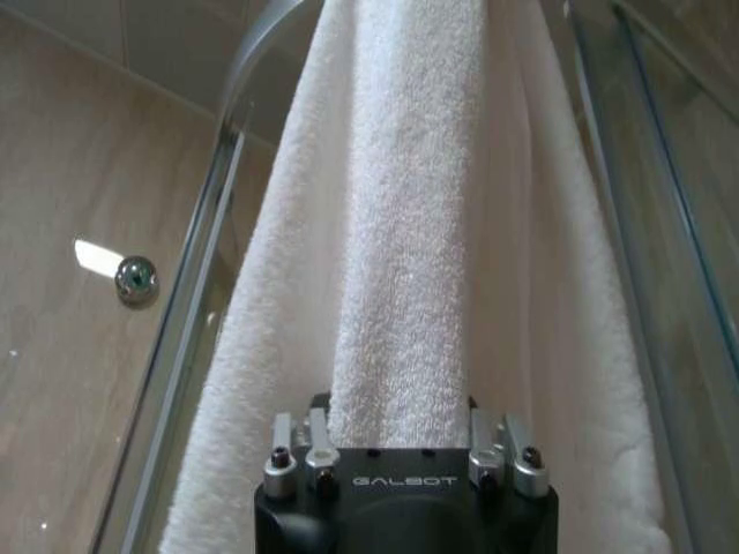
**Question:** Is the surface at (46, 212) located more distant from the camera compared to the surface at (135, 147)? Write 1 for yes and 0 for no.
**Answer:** 0

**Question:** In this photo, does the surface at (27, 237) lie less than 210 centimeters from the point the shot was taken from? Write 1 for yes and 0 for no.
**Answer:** 1

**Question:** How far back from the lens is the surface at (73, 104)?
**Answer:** ~98.4 centimeters

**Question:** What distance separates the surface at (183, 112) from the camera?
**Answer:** ~111.3 centimeters

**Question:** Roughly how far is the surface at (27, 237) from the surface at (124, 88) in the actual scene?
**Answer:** ~40.7 centimeters

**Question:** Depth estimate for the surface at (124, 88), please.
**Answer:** ~105.8 centimeters

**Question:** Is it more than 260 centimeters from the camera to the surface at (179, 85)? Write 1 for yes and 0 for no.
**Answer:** 0

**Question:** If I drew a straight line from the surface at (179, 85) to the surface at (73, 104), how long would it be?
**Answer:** ~26.0 centimeters

